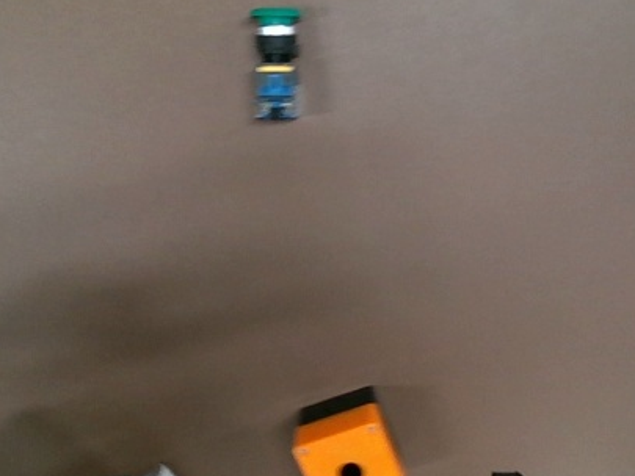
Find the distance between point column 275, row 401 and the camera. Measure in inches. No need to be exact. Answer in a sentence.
Its depth is about 22 inches.
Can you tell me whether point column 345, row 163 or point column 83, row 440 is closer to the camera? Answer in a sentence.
The closer one is point column 345, row 163.
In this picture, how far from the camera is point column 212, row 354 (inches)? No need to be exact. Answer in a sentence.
Its depth is about 21 inches.
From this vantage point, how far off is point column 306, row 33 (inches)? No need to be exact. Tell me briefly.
Looks like 18 inches.
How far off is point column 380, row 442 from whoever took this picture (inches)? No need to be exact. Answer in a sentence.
I'd say 19 inches.
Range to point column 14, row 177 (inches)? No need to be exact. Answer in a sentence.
That's 20 inches.
